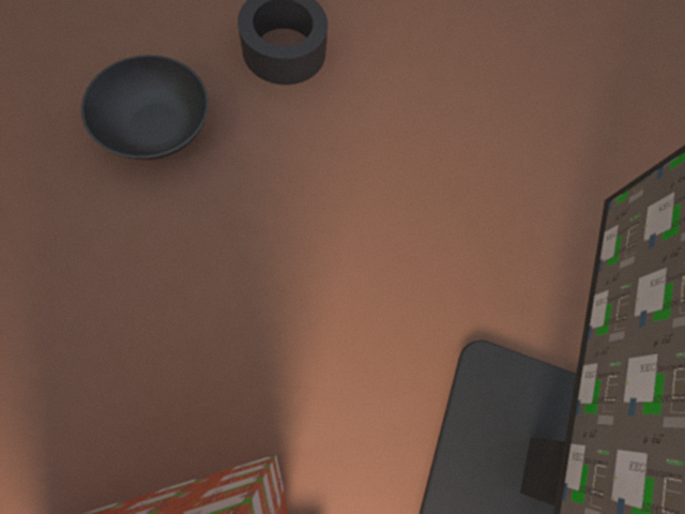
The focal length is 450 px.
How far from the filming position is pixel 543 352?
20.19 inches

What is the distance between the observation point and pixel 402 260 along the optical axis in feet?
1.750

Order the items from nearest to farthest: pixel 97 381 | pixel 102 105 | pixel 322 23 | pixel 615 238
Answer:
pixel 615 238 < pixel 97 381 < pixel 102 105 < pixel 322 23

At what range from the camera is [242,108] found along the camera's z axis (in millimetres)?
581

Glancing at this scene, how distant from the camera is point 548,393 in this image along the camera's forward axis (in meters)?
0.489

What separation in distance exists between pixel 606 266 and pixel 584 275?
0.425 feet

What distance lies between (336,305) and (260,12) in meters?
0.391

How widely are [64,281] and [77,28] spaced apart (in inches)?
13.71

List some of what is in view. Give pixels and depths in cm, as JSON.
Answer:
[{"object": "bowl", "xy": [145, 107], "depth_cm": 56.4}]

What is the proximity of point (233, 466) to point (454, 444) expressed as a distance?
22.3 centimetres

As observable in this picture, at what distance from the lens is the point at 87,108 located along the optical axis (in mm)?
518

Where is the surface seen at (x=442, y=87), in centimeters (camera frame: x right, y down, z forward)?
(13.7, -23.2, 62.0)

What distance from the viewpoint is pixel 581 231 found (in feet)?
1.860

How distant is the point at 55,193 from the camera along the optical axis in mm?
522

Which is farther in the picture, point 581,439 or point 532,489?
point 532,489

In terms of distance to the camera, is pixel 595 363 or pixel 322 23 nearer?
pixel 595 363

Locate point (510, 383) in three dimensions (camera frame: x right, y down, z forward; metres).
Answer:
(0.181, 0.137, 0.488)

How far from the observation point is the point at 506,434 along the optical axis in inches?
18.56
